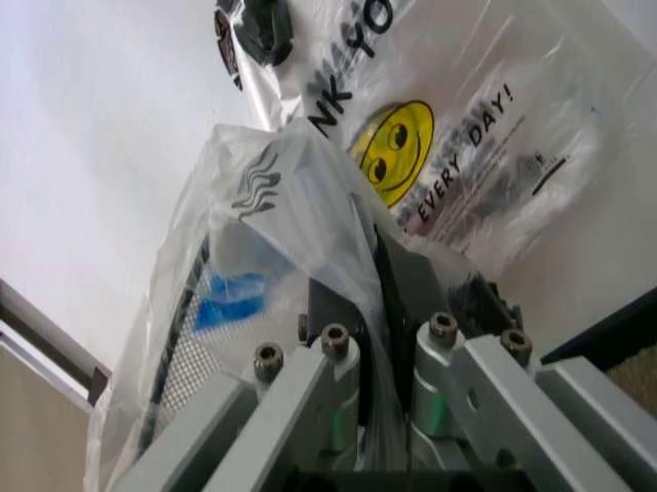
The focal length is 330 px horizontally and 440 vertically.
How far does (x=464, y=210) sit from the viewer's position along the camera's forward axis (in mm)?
368

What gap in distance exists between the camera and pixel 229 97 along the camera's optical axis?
16.70 inches

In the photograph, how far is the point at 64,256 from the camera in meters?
0.672

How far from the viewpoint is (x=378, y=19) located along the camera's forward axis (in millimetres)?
325

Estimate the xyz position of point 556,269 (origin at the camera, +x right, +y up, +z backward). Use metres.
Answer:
(0.273, -0.019, -0.389)

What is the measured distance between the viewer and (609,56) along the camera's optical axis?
290mm

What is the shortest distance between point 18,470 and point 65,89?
5.870 ft

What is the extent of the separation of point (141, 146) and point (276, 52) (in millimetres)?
272

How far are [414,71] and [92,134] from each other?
0.484m

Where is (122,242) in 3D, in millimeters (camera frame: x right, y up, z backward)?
(-367, 7, -603)

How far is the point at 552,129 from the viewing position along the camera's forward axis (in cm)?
32.2

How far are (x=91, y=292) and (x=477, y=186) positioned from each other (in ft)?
2.453

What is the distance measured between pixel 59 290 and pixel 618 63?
0.968 meters

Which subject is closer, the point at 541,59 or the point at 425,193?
the point at 541,59

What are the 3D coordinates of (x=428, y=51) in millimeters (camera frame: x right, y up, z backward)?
(102, 144, -327)

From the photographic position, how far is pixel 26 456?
1610mm

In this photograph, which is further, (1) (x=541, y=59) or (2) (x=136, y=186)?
(2) (x=136, y=186)

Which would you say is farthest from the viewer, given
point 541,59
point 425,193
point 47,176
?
point 47,176

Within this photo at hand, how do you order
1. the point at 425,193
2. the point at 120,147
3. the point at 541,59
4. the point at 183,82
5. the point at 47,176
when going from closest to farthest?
the point at 541,59, the point at 425,193, the point at 183,82, the point at 120,147, the point at 47,176

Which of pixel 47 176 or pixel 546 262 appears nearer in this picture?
pixel 546 262

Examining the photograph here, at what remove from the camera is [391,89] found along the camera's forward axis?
1.162 feet

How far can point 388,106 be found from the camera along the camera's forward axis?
36.2cm

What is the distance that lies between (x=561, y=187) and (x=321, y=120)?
0.827ft
